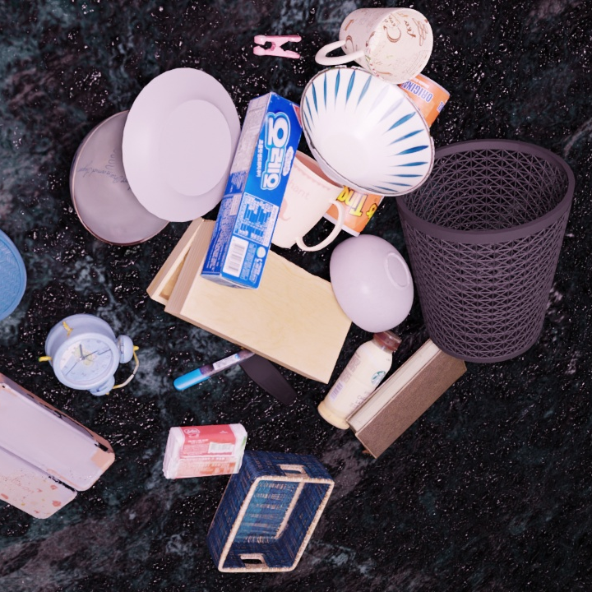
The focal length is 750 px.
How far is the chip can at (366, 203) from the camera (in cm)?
97.2
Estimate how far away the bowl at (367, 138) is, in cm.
89.9
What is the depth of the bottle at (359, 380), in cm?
113.9
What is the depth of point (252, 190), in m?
0.855
